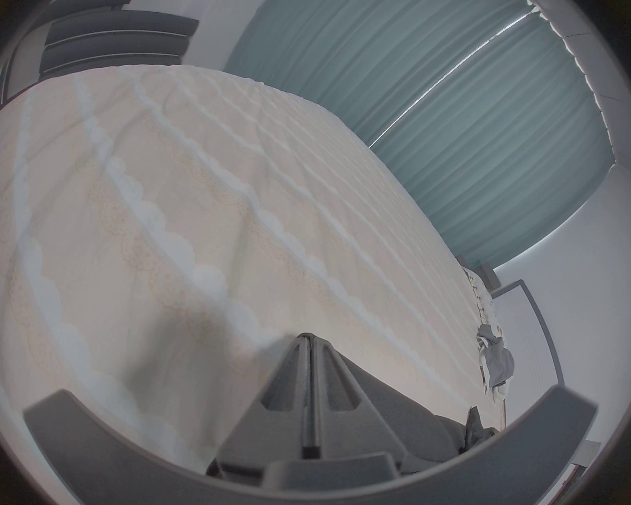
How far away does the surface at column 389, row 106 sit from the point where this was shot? Roughly 1026 millimeters.
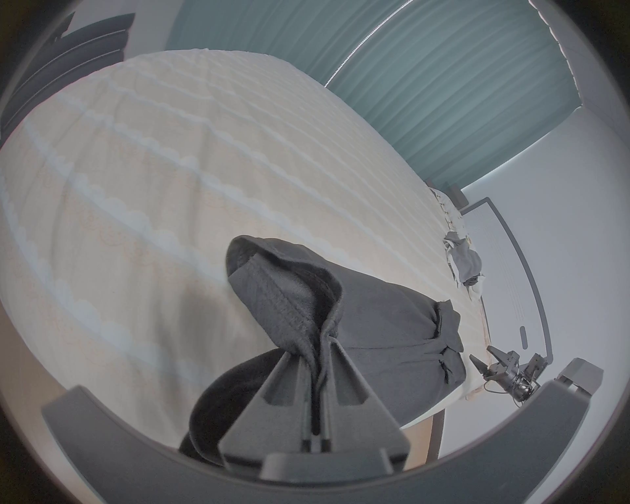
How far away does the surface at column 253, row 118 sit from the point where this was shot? Roughly 229 millimeters.
